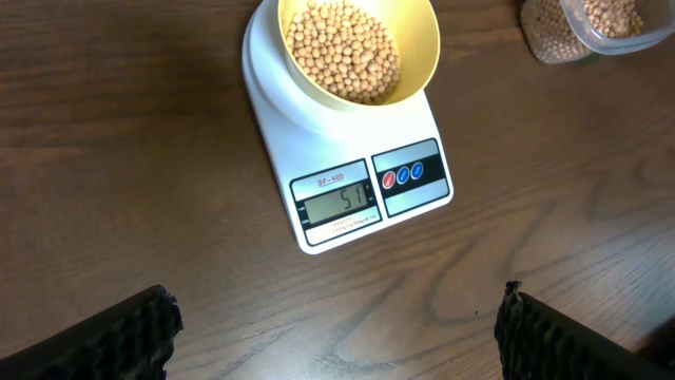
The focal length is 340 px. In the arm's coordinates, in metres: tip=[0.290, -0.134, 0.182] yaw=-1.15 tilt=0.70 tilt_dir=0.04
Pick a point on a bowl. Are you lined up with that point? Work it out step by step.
Bowl: at (359, 48)
Going straight down, the gripper lands at: (268, 274)
Gap right in the image ≈ 0.055 m
Gap up in the image ≈ 0.175 m
Image right, in the arm's axes = (cos(yaw), sin(yaw)) = (cos(-1.15), sin(-1.15)) = (0.408, -0.913)
Image up, in the arm's axes = (-sin(yaw), cos(yaw)) = (0.913, 0.408)
Move = gap right × image right + gap up × image up = 0.055 × (0.408, -0.913) + 0.175 × (0.913, 0.408) = (0.182, 0.021) m
Target = tip + move = (0.290, -0.134) + (0.182, 0.021) = (0.472, -0.113) m
Distance to move = √(0.182² + 0.021²) = 0.183 m
Lined up (within 0.02 m)? 0.183 ≥ 0.02, so no
